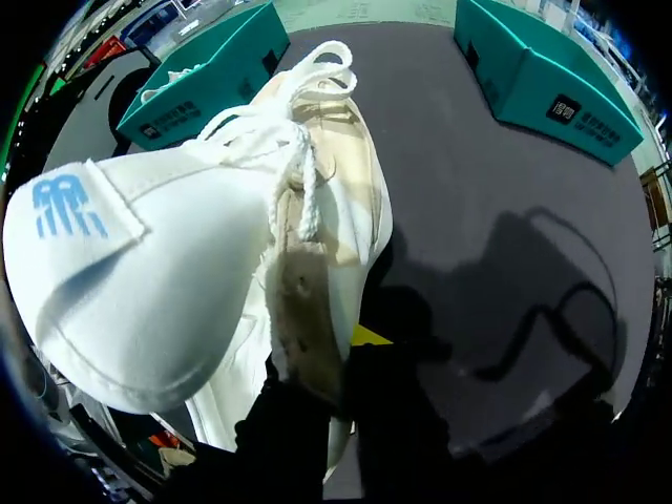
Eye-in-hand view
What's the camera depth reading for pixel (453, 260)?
8.5 inches.
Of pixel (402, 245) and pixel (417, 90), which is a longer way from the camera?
Pixel (417, 90).
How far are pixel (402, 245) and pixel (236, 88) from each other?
13.4 inches.
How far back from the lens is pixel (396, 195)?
9.6 inches.
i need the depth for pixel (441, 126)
9.9 inches.
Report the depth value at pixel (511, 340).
7.0 inches.
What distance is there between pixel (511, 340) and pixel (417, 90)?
14.4 inches.
